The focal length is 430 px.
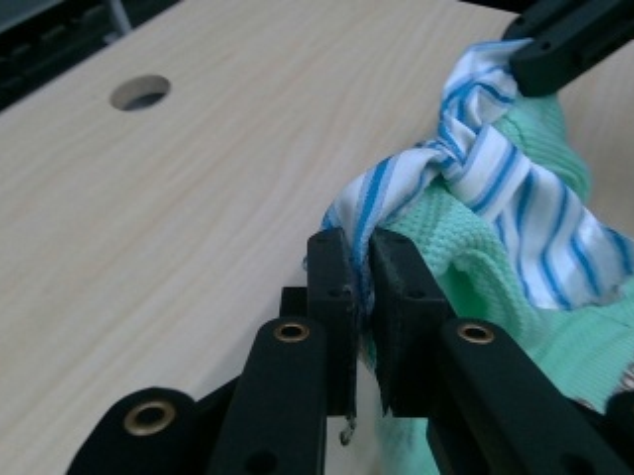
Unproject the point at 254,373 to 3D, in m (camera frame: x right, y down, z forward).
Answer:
(-0.009, 0.019, 0.060)

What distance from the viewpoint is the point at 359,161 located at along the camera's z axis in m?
0.283

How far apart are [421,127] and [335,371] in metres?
0.255

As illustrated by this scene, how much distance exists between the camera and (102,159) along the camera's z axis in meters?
0.302

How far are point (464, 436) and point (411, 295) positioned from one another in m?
0.023

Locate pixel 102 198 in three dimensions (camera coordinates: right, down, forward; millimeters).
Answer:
(-140, -25, 279)

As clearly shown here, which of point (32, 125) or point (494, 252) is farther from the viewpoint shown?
point (32, 125)

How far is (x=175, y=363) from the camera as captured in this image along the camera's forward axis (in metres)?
0.208

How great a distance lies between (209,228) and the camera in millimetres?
257

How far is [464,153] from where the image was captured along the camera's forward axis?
10.7 centimetres

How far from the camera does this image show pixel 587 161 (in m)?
0.271

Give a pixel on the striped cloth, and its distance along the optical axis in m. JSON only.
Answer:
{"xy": [494, 187], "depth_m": 0.103}

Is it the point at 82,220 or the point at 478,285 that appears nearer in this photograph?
the point at 478,285

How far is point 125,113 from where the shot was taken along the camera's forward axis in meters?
0.332

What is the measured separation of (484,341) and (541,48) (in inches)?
4.68

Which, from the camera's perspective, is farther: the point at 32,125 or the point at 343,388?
the point at 32,125

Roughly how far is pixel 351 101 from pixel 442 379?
283 mm

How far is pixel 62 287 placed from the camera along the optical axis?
0.783 feet
